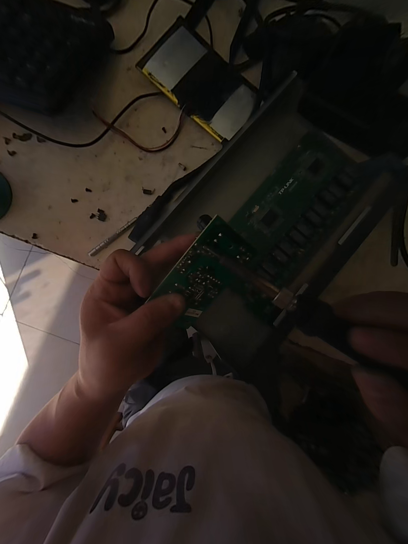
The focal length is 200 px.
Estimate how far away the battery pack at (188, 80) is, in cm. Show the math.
Edge pixels: (157, 41), (243, 125)
Real size ≈ 14.8 cm
Size in pixels = √((243 − 157)² + (125 − 41)²) = 120 px
Depth = focal length × real size / size in pixels = 200 × 14.8 / 120 = 24.7 cm
